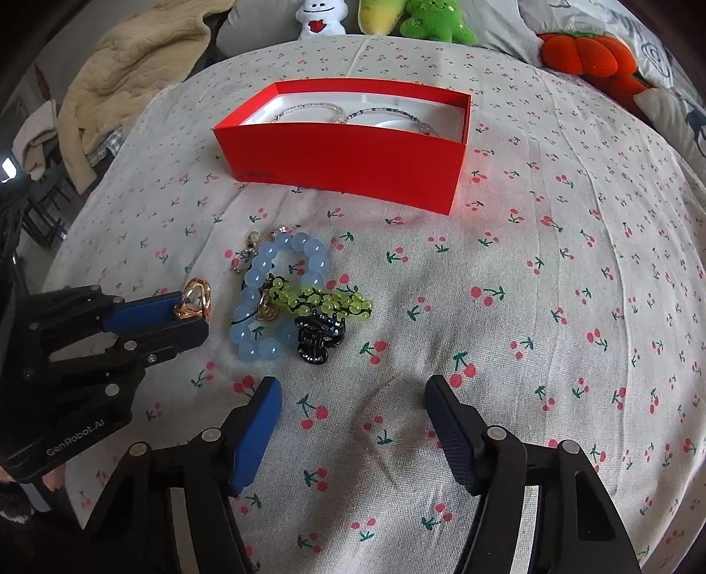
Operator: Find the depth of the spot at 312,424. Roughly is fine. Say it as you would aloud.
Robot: eleven centimetres
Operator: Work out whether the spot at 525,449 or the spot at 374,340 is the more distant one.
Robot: the spot at 374,340
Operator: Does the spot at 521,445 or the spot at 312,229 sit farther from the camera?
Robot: the spot at 312,229
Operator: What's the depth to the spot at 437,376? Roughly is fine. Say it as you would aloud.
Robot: eleven centimetres
